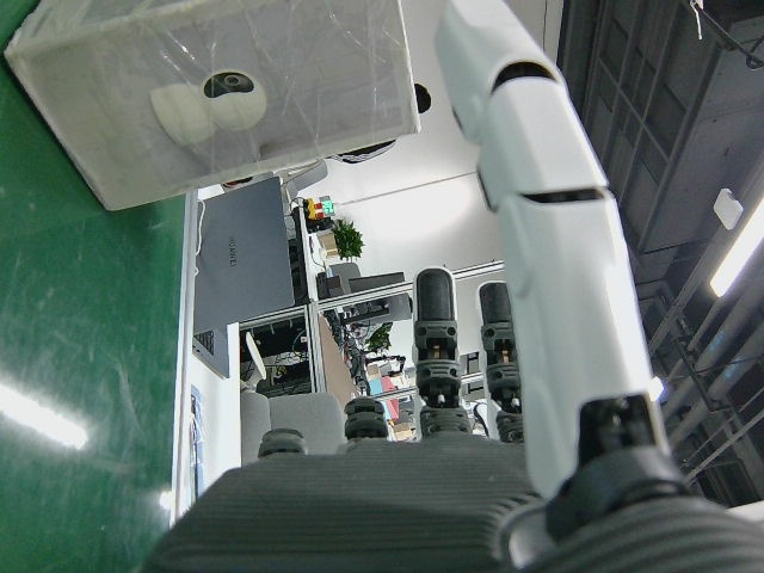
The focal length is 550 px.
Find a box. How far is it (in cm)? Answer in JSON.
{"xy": [168, 98], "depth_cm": 24.8}
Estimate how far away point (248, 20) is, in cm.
23.2
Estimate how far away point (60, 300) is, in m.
0.227
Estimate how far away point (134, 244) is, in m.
0.308
